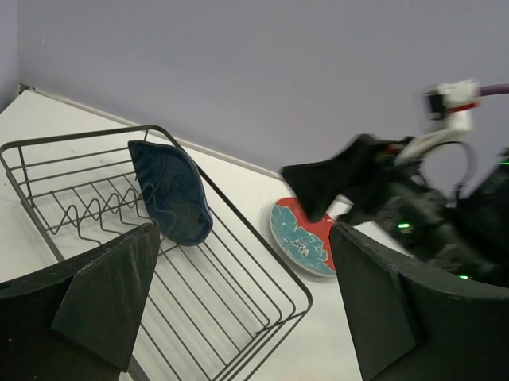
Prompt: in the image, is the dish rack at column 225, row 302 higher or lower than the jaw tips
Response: lower

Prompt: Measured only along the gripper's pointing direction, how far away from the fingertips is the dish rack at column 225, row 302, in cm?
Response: ~9.9 centimeters

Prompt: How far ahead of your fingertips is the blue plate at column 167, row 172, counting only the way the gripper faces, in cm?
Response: ~25.8 centimeters

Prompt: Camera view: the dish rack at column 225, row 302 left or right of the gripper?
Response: left

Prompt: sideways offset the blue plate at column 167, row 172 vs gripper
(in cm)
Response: left: 13.6 centimeters

